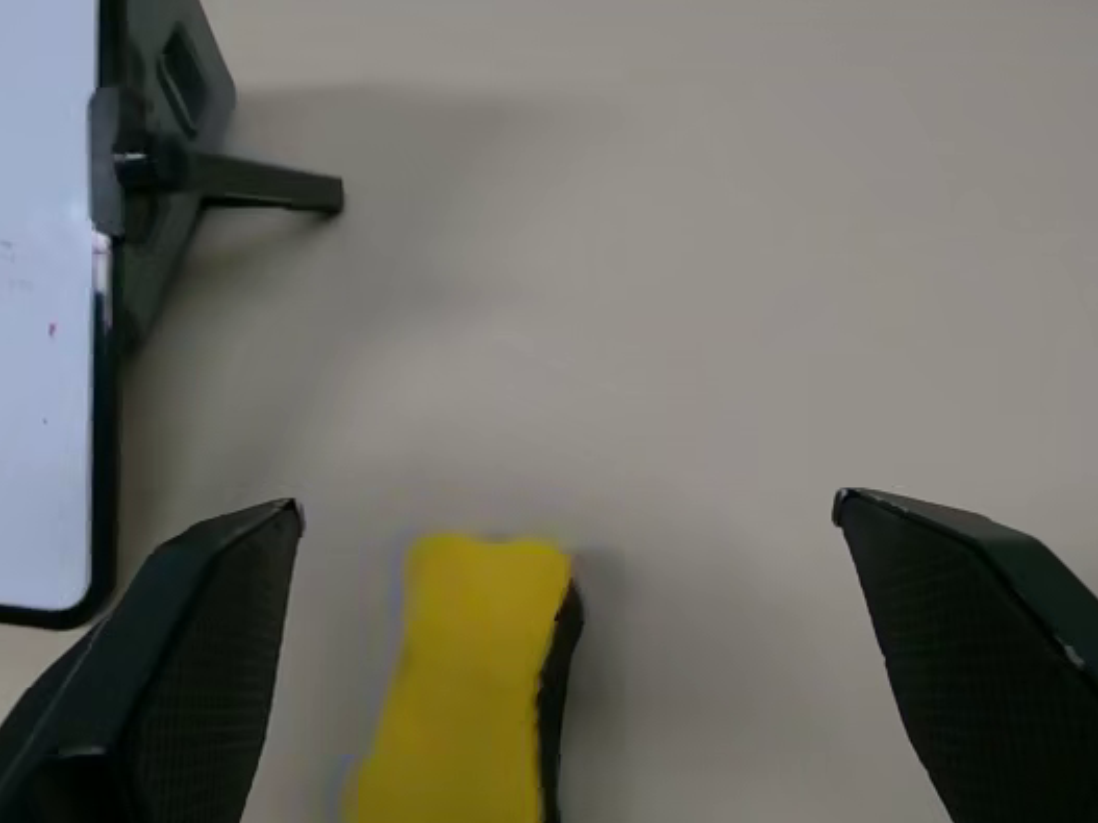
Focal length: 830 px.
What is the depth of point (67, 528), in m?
0.188
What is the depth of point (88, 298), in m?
0.184
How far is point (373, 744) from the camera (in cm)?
16.3
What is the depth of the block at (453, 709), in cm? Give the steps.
True span ≈ 3.8 cm
Edges: (383, 702), (562, 720)
Span in pixels = √((562 - 383)² + (720 - 702)²) = 180 px
Distance = focal length · true span / span in pixels = 830 · 3.8 / 180 = 17.5 cm
